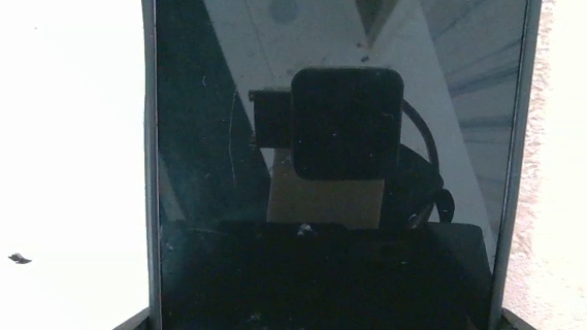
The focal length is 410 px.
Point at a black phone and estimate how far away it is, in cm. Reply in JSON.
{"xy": [338, 90], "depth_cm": 8.5}
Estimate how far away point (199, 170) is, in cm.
8.7
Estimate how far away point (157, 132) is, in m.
0.085
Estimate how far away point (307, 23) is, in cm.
8.3
